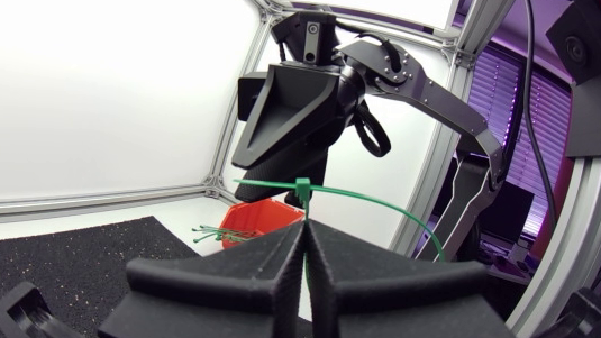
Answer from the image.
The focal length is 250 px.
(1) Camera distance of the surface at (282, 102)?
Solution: 0.167 meters.
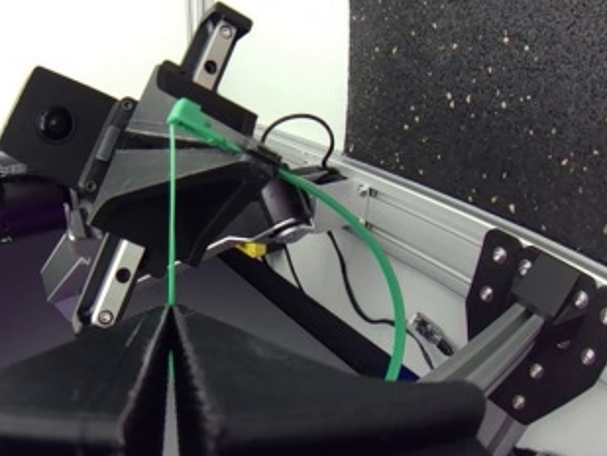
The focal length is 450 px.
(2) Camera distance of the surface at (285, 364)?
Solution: 0.065 meters.
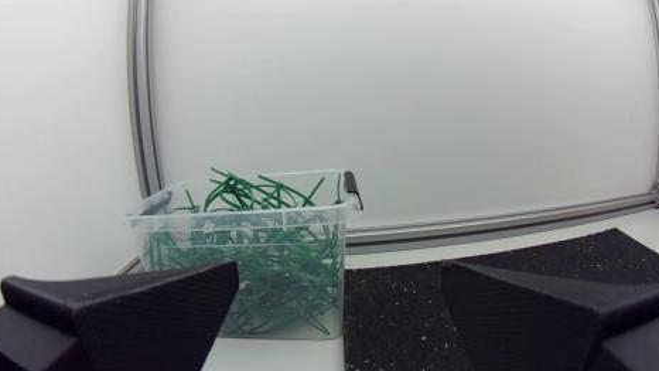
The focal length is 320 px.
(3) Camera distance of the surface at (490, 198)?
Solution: 0.613 meters.
